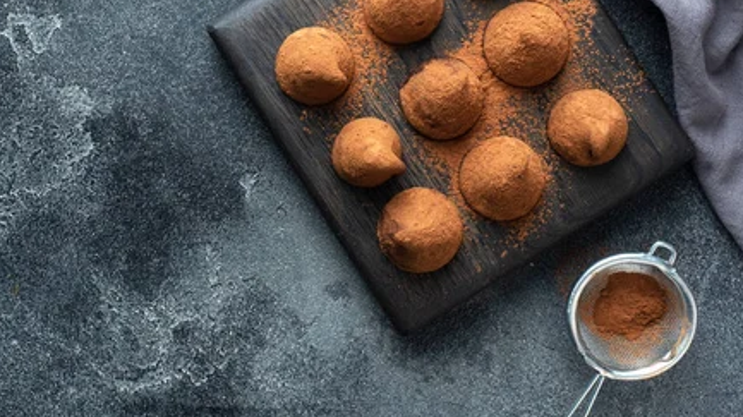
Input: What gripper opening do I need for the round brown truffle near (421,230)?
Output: 3.9 centimetres.
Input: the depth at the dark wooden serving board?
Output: 68.0 centimetres.
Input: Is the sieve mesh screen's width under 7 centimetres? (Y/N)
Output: Y.
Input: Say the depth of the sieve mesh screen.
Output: 68.0 centimetres.
